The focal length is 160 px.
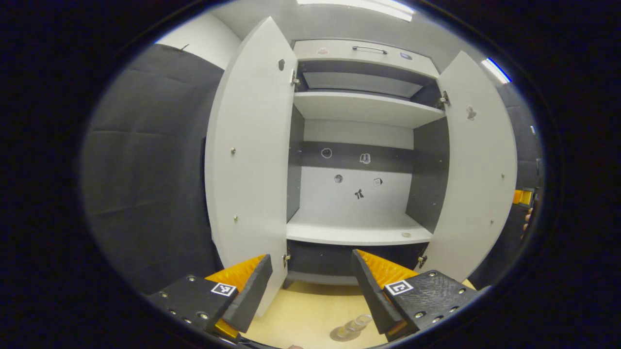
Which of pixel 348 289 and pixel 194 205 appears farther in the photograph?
pixel 194 205

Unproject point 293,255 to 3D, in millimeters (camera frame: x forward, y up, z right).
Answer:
(571, -372, -68)

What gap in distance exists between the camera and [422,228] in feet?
1.434

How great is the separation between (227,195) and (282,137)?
224 mm

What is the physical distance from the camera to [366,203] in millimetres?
660

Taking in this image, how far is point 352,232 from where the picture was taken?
458 millimetres

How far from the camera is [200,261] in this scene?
67.9 centimetres

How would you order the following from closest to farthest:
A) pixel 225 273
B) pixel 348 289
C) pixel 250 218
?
pixel 225 273, pixel 250 218, pixel 348 289

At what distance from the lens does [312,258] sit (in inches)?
21.83

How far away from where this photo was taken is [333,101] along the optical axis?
1.424ft

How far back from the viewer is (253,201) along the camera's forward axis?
9.66 inches

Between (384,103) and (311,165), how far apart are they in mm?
419

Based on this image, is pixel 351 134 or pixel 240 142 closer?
pixel 240 142

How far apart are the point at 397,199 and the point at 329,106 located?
0.540 metres

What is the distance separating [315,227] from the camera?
50.2 cm

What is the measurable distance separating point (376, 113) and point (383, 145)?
18.5cm

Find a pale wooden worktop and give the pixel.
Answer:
(310, 315)

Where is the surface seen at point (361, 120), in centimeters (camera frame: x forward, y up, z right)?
(60.9, 28.0, 22.2)
